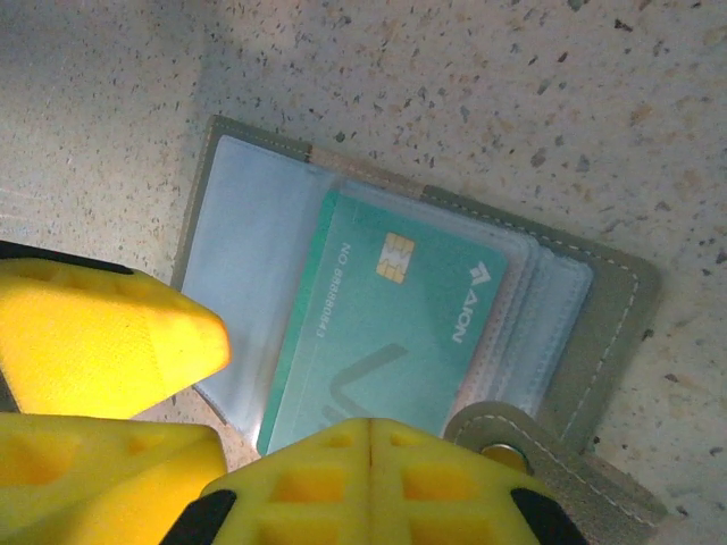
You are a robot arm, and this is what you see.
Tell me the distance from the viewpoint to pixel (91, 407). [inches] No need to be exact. About 5 in.
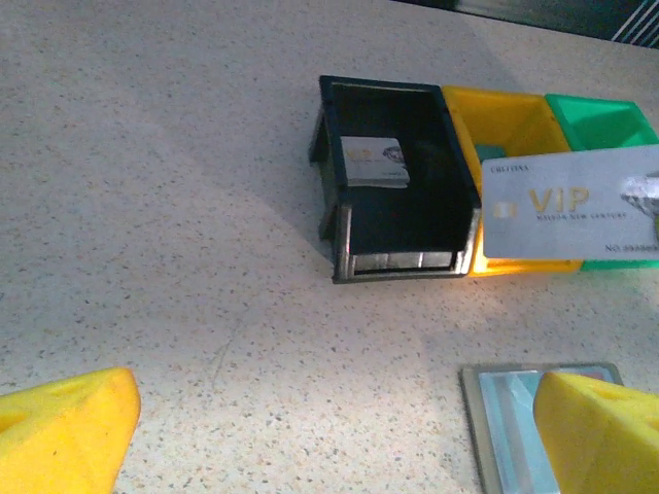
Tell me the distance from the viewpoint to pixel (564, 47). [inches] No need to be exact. About 25 in.
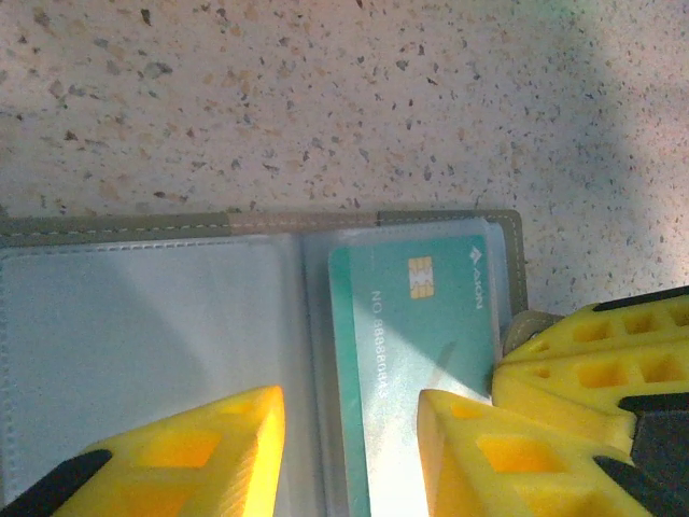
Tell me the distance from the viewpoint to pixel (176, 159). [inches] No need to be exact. About 4 in.
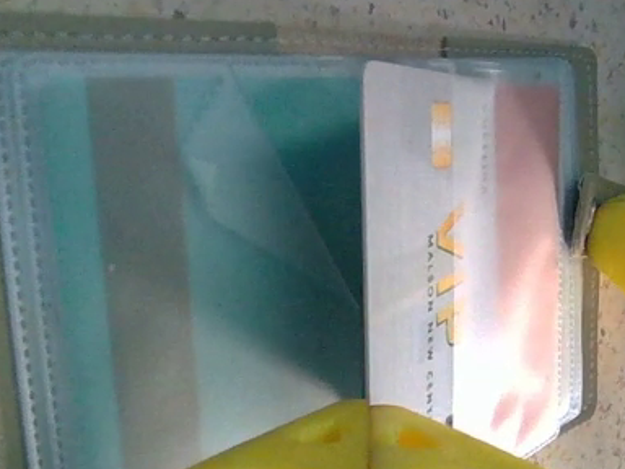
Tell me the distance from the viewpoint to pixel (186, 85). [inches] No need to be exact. About 4 in.
